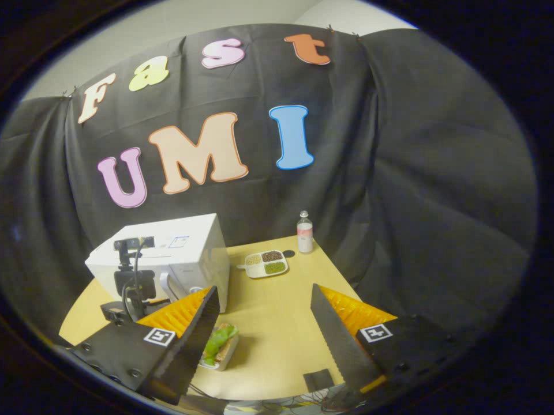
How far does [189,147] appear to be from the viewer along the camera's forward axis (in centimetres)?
62.3

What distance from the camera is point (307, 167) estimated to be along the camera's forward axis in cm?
75.5

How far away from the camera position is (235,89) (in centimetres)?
56.5

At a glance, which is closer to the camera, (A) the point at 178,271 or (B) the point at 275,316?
(A) the point at 178,271

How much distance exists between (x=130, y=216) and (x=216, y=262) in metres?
0.586

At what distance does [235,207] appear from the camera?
0.763 m

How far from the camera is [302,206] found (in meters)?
0.815

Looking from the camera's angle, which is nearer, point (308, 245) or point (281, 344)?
point (281, 344)

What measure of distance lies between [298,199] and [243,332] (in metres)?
0.620

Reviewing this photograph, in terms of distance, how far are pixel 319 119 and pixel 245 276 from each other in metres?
0.763

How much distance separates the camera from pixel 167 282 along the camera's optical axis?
0.344 metres

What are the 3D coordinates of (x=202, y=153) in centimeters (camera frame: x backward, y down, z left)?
(-64.3, -24.0, 28.0)

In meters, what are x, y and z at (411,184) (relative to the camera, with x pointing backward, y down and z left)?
(-0.625, -0.113, -0.568)

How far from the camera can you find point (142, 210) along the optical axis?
0.691 metres

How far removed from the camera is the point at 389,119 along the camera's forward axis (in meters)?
0.621

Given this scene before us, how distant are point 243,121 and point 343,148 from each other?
17.10 inches

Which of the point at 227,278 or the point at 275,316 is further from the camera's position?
the point at 227,278

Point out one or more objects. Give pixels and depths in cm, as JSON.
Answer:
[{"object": "microwave oven", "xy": [164, 260], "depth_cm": 36.5}, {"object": "small bottle", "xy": [304, 233], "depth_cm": 69.5}, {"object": "divided dish", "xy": [266, 264], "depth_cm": 67.3}, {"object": "desk", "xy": [280, 323], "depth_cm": 41.7}, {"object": "small tray", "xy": [220, 346], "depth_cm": 26.1}]
